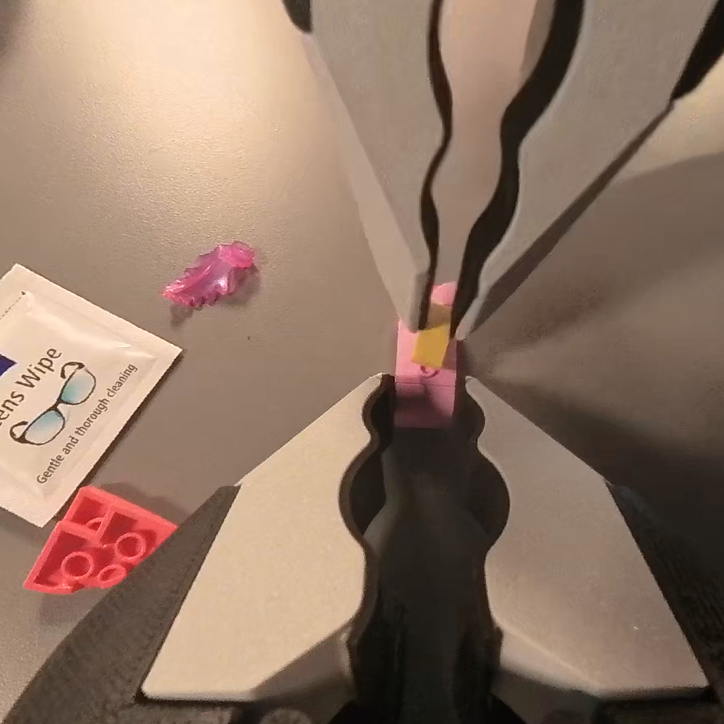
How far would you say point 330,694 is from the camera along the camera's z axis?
65 mm

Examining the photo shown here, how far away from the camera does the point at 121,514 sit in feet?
0.44

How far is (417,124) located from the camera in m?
0.10

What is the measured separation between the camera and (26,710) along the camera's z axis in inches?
2.42

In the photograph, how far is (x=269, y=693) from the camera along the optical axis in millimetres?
60

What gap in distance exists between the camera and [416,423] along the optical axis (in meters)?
0.15

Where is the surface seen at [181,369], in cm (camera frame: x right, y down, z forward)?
(-4.7, 0.5, 15.6)

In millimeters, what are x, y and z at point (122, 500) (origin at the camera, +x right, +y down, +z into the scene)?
(-57, 36, 137)

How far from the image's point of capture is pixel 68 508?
139 mm

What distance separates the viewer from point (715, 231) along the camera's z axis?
187mm

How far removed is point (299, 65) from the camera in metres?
0.21
